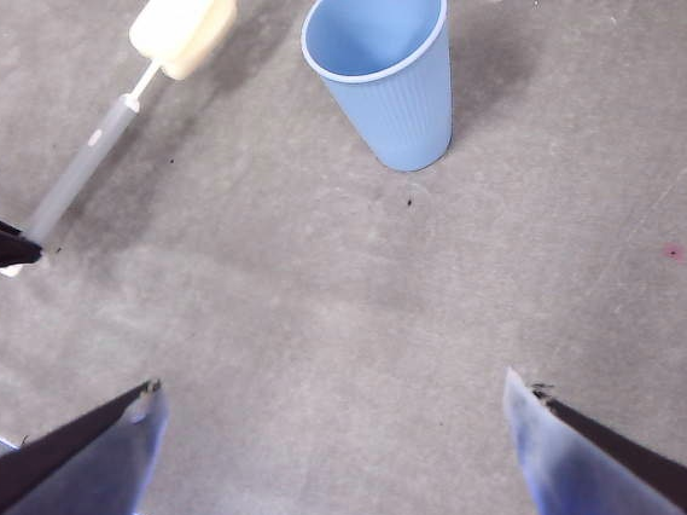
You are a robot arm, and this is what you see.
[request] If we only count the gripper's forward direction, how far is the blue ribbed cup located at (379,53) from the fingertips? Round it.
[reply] 27 cm.
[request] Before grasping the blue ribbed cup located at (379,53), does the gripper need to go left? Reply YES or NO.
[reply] NO.
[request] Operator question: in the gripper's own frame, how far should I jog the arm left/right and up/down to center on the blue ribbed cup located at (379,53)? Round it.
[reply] Right 3 cm, up 9 cm.
